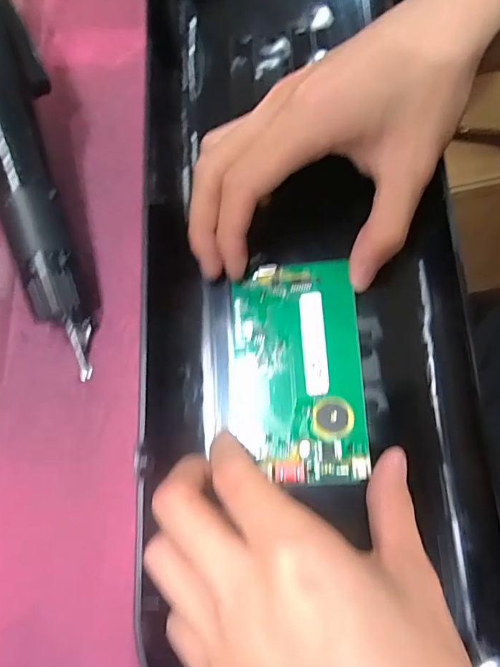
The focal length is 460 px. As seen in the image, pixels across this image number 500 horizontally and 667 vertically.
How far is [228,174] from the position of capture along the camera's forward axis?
0.713 ft

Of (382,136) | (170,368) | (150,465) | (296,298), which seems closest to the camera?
(150,465)

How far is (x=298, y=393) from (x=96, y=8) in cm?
29.7

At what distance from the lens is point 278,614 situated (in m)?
0.13

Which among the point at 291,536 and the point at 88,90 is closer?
the point at 291,536

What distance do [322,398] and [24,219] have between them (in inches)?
6.69

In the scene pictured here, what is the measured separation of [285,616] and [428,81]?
0.686 ft

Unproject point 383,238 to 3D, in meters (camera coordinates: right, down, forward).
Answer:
(0.061, -0.042, 0.218)

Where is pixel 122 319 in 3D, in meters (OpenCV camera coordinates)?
(-0.069, -0.006, 0.253)

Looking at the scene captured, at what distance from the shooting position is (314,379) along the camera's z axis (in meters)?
0.22

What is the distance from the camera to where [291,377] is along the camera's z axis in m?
0.22

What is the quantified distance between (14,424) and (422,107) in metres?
0.24

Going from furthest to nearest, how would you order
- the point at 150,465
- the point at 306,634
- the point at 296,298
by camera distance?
1. the point at 296,298
2. the point at 150,465
3. the point at 306,634

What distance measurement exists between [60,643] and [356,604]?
0.15m

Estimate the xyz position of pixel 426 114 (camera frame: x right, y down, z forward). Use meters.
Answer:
(0.074, -0.090, 0.205)

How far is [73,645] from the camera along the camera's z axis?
0.20 metres

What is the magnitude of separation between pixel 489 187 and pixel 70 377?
47.4 centimetres

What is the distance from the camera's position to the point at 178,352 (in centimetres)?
28.9

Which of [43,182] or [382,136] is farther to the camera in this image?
[43,182]

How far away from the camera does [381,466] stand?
19.2 centimetres

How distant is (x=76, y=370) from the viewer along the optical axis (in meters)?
0.25

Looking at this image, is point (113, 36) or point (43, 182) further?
point (113, 36)

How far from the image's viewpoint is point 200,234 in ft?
0.76
